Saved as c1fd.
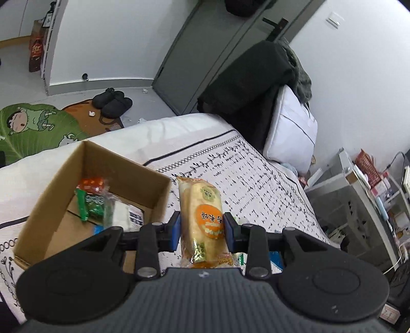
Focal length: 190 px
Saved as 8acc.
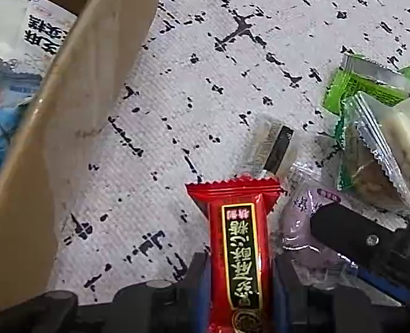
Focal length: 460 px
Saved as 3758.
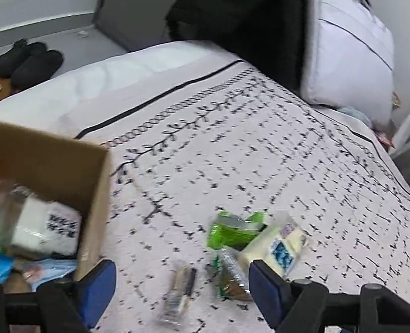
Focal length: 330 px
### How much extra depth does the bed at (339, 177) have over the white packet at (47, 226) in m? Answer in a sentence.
It's 0.248 m deeper.

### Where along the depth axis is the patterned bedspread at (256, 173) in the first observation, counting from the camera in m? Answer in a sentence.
It's 0.559 m away.

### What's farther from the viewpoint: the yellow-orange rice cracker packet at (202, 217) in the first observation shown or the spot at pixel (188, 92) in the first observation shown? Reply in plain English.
The spot at pixel (188, 92) in the first observation shown, I'd say.

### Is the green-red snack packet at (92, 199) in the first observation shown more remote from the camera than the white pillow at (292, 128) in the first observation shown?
No.

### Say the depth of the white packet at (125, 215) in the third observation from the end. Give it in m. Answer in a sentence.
I'd estimate 0.259 m.

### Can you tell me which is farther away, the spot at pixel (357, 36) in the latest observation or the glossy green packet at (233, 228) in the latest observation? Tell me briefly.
Probably the spot at pixel (357, 36) in the latest observation.

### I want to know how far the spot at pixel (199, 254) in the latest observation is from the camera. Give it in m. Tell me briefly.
About 0.299 m from the camera.

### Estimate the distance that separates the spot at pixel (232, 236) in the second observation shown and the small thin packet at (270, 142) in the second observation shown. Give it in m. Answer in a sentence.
They're about 0.093 m apart.

